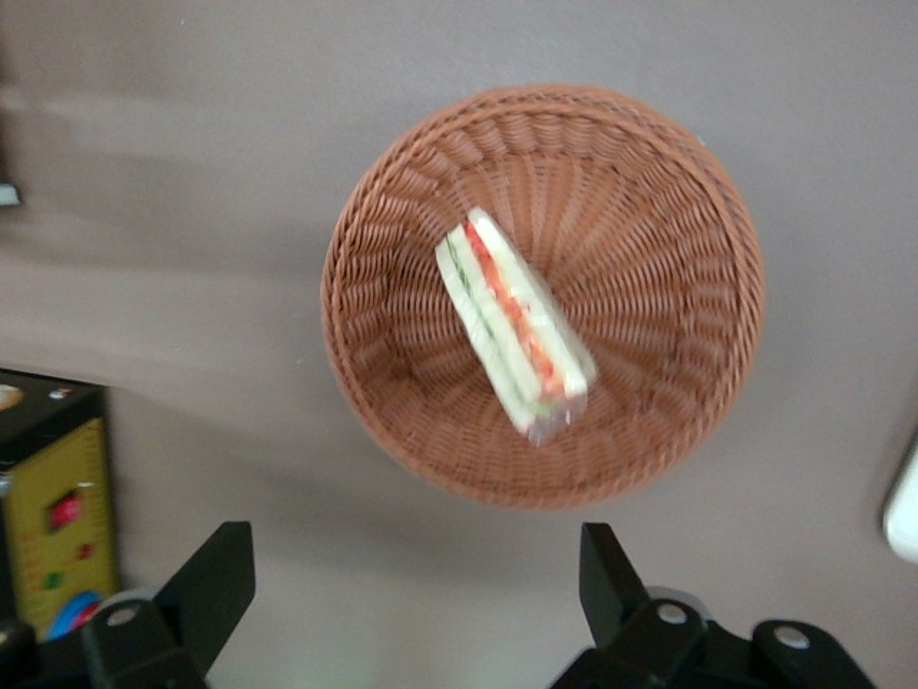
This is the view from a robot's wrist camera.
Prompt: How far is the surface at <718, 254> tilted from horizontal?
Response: About 60°.

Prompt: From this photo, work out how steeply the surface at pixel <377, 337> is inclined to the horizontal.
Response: About 57°.

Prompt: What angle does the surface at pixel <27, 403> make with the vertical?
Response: About 0°.

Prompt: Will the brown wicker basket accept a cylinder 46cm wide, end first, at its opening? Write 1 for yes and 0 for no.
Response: 0

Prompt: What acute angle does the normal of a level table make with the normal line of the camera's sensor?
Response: About 18°.

